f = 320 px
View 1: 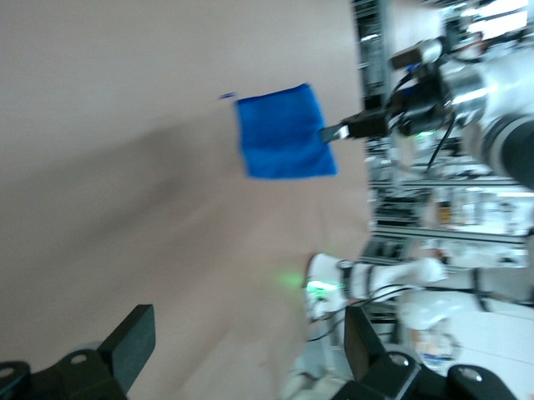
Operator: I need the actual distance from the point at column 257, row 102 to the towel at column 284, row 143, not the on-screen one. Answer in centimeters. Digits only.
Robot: 7.8
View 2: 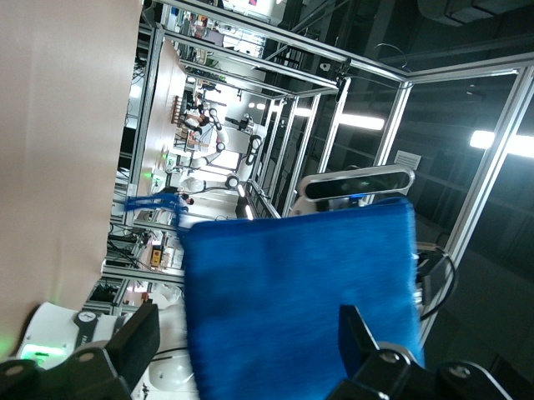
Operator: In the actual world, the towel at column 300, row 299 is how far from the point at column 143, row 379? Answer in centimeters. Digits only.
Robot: 76.6
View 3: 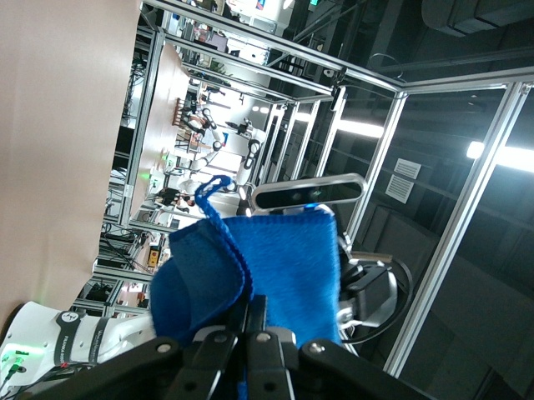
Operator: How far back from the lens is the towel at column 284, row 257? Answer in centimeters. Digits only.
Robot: 17.5
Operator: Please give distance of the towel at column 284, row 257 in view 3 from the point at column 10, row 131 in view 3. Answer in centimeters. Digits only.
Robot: 65.3
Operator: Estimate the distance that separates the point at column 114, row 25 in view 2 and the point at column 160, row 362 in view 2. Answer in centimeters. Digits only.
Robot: 94.7
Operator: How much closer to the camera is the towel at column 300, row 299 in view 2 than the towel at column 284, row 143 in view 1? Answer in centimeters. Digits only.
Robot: 33.2
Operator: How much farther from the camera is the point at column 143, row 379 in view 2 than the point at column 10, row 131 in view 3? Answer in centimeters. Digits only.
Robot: 17.2
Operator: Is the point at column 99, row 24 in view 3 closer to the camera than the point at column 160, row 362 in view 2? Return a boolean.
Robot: false
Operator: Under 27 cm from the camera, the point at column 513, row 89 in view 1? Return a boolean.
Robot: false
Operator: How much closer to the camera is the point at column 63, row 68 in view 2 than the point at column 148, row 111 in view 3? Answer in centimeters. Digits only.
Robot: 120.4
